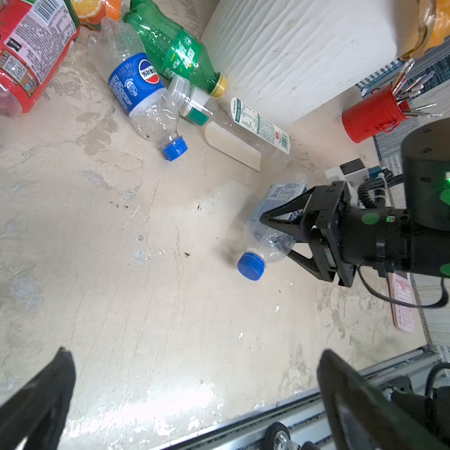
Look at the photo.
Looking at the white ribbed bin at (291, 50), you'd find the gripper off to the left in this shot.
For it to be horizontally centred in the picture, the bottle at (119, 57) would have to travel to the right.
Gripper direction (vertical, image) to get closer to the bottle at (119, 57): up.
